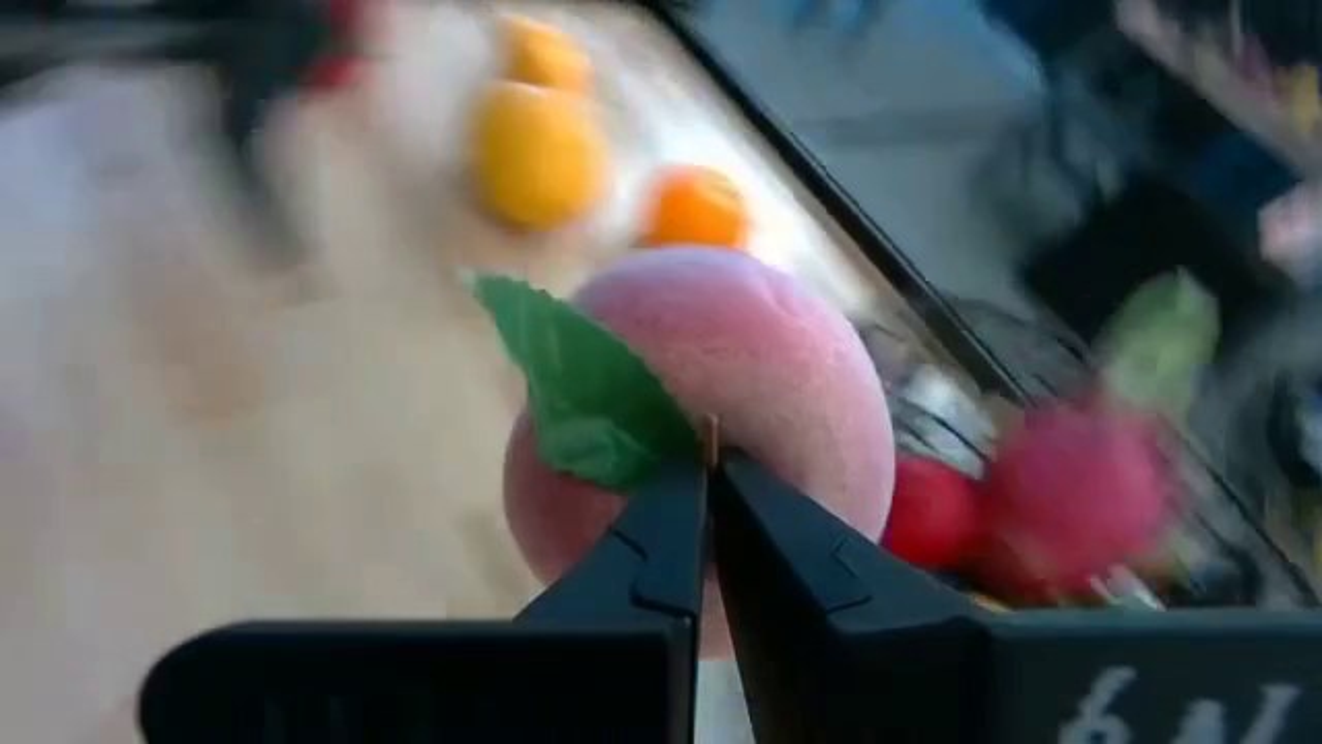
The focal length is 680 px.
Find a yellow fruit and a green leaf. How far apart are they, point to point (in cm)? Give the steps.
Yellow fruit: at (540, 153), depth ~ 37.5 cm
Green leaf: at (612, 426), depth ~ 10.6 cm
Gap across the image ~ 14.3 cm
Depth gap = 37.5 - 10.6 = 26.9 cm
Total distance = sqrt(gap across the image**2 + depth gap**2) = sqrt(14.3**2 + 26.9**2) = 30.5 cm
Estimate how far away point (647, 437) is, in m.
0.106
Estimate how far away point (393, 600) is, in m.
0.268
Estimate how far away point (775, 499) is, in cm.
8.5
